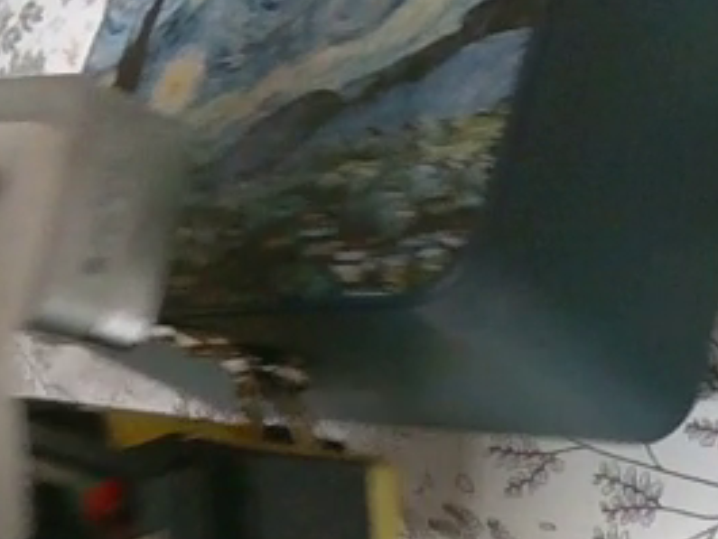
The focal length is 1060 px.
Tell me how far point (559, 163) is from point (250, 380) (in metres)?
0.10

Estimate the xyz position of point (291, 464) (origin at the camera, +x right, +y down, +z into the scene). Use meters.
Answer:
(-0.012, 0.036, 0.193)

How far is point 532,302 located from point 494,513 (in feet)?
0.32

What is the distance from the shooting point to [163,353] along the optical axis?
246 mm

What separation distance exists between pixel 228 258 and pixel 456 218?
0.200 ft

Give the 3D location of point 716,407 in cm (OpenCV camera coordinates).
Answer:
(7.7, 3.0, 22.4)

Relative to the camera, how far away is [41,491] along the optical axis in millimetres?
176

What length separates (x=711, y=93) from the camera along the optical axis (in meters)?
0.21

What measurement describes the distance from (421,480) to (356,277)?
11.2 centimetres

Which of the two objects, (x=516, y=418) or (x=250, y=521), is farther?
(x=516, y=418)

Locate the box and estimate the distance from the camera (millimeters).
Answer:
[600,125], 188 millimeters

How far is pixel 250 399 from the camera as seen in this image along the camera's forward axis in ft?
0.82

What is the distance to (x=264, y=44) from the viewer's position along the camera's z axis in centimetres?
24.3

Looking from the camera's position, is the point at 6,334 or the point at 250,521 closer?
the point at 6,334

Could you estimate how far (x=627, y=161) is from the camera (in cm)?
19.5

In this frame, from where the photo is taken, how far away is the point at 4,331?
0.16 metres

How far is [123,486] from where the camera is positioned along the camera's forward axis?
174 mm

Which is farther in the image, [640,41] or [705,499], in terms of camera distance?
[705,499]
